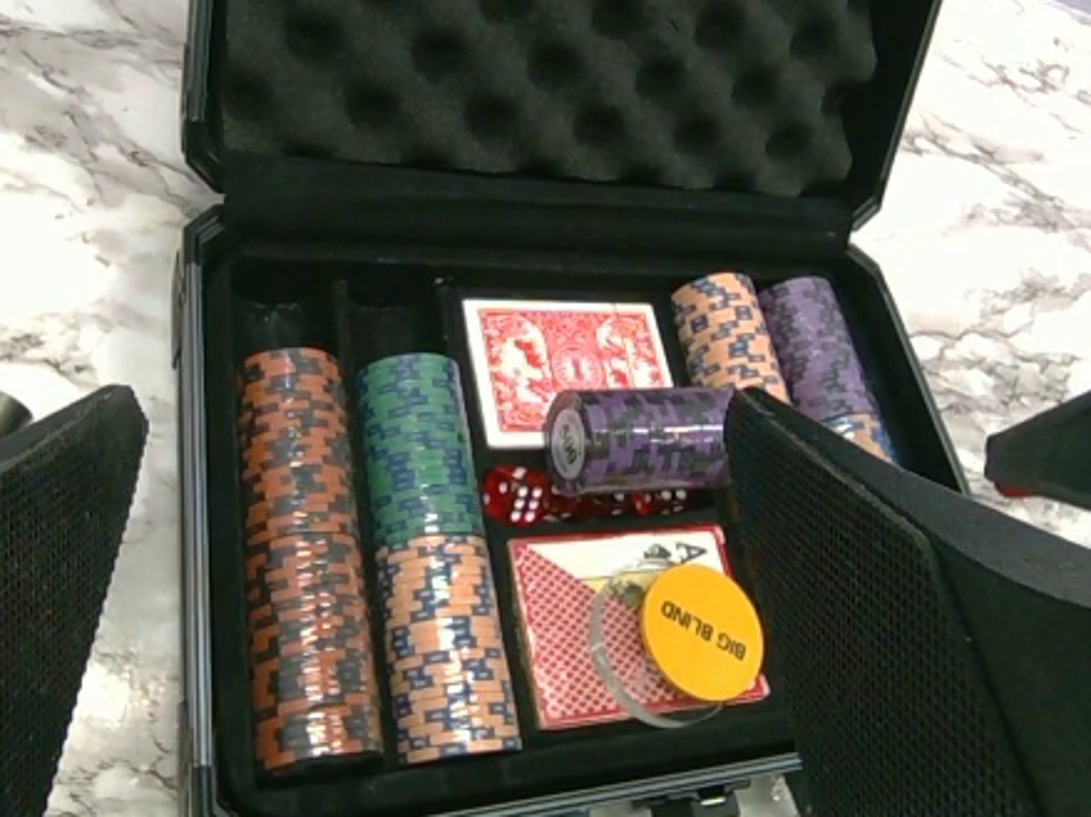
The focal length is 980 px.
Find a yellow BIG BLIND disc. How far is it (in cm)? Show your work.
Pixel: (702, 627)
Edges: (703, 567), (703, 699)
Apparent size = 699 - 567 = 132 px
Physical size ≈ 4.6 cm
Depth = focal length * physical size / apparent size = 980 * 4.6 / 132 = 34.2 cm
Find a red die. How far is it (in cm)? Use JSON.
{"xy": [513, 490], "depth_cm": 36.2}
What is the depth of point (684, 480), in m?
0.365
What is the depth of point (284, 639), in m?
0.294
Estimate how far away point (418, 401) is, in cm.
35.0
